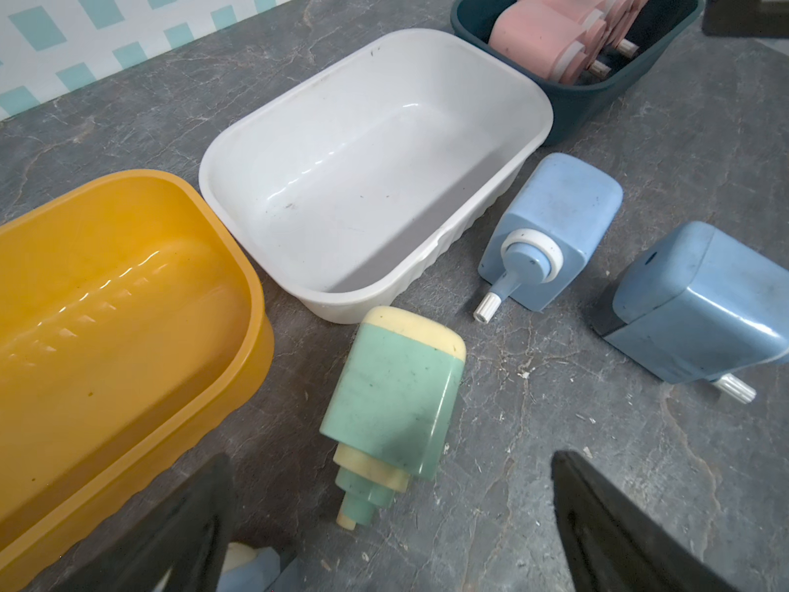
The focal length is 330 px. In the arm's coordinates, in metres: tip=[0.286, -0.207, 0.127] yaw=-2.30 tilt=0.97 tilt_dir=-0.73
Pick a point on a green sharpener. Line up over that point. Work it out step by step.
Green sharpener: at (398, 394)
Spot straight below the gripper: (387, 476)
Offset right in the image ≈ 0.004 m
Offset up in the image ≈ 0.029 m
Image right, in the arm's axes = (cos(yaw), sin(yaw)) = (cos(-2.30), sin(-2.30)) = (-0.666, -0.746)
Image up, in the arm's axes = (-sin(yaw), cos(yaw)) = (0.746, -0.666)
Move = offset right · image right + offset up · image up = 0.004 · (-0.666, -0.746) + 0.029 · (0.746, -0.666) = (0.019, -0.022) m
Target = tip + move = (0.286, -0.207) + (0.019, -0.022) = (0.305, -0.229) m
Length of the move = √(0.019² + (-0.022)²) = 0.029 m
Lined up before the move (within 0.02 m)? 0.029 ≥ 0.02, so no
